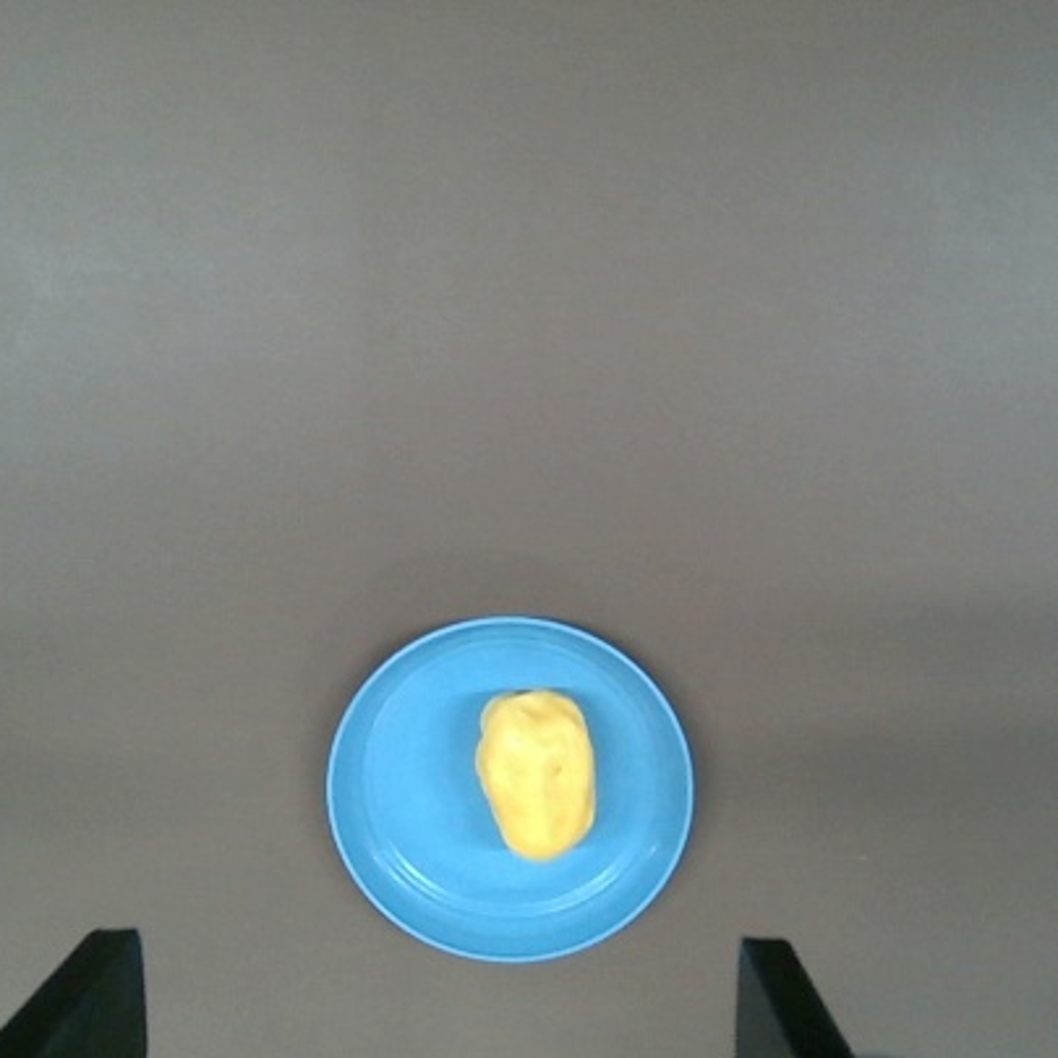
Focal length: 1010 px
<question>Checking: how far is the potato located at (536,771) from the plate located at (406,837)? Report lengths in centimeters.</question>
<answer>10.5 centimeters.</answer>
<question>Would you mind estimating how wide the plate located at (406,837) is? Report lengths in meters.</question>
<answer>0.199 meters.</answer>
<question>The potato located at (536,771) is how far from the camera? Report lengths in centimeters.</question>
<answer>50.8 centimeters.</answer>
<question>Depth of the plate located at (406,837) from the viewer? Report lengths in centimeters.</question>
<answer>56.8 centimeters.</answer>
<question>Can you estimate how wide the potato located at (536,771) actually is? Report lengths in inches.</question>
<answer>2.3 inches.</answer>
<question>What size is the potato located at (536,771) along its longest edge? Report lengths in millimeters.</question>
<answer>89 millimeters.</answer>
